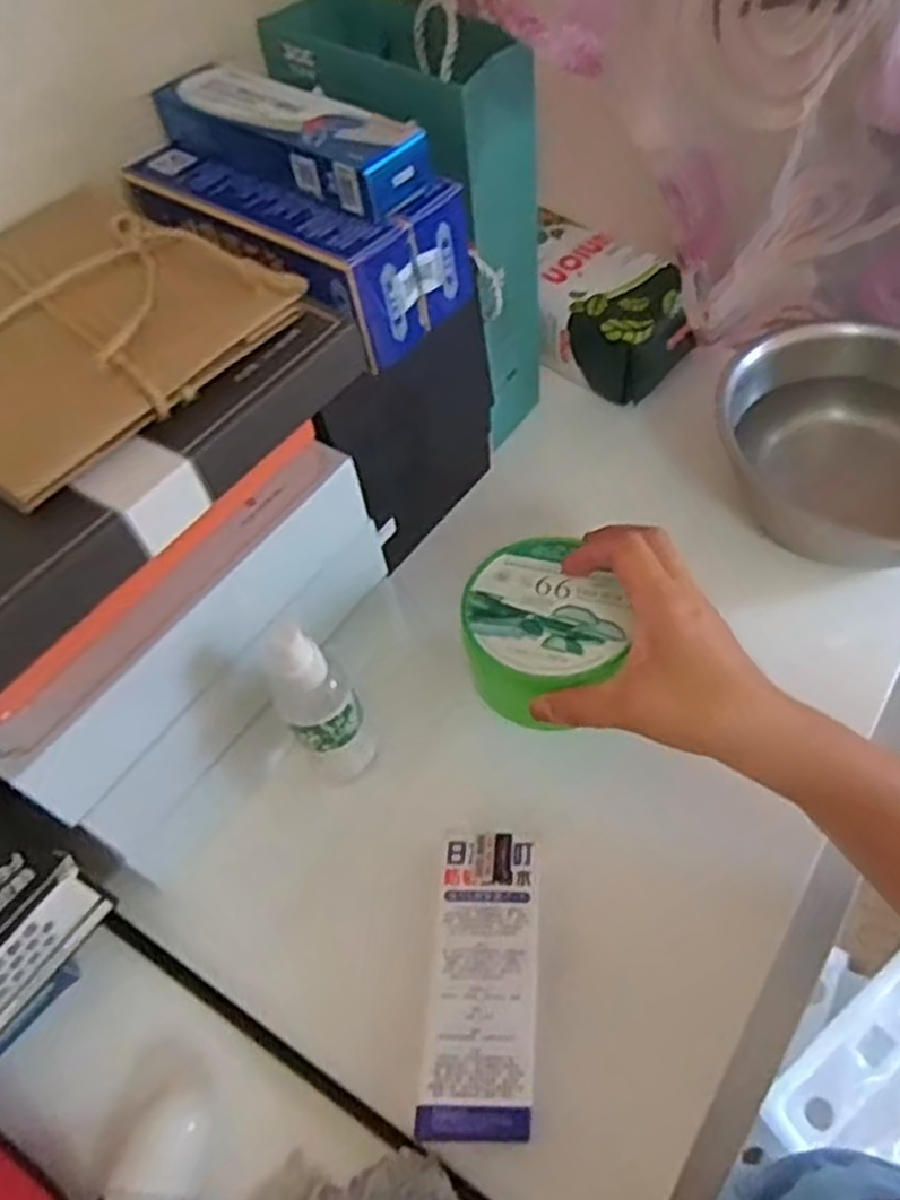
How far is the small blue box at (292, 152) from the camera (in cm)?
40.1
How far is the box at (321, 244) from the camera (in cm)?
42.6
